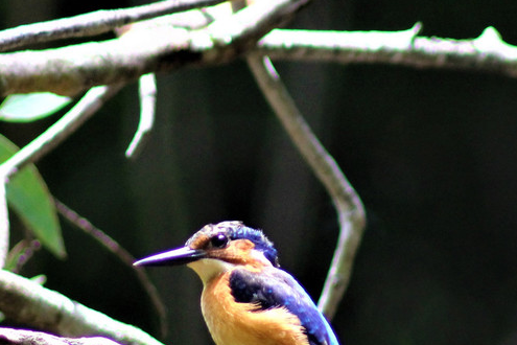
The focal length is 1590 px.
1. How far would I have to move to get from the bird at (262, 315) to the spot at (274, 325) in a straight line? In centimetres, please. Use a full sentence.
The distance separating the bird at (262, 315) and the spot at (274, 325) is roughly 0.8 centimetres.
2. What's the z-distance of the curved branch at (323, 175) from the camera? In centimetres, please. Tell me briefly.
The curved branch at (323, 175) sits 73.8 centimetres from the camera.
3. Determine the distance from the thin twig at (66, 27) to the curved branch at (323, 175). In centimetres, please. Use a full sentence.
The distance of the thin twig at (66, 27) from the curved branch at (323, 175) is about 21.1 centimetres.
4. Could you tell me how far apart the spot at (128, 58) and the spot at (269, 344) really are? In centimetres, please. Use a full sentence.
Going straight from the spot at (128, 58) to the spot at (269, 344) covers 13.3 centimetres.
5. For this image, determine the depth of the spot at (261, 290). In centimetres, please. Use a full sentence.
The distance from the camera to the spot at (261, 290) is 67.2 centimetres.
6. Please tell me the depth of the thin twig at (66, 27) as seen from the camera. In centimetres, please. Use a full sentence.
The thin twig at (66, 27) is at a depth of 57.0 centimetres.
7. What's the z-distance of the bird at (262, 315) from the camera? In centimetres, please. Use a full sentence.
The estimated depth of the bird at (262, 315) from the camera is 65.7 centimetres.
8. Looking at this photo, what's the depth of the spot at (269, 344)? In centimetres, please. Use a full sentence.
The image puts the spot at (269, 344) at a depth of 65.6 centimetres.
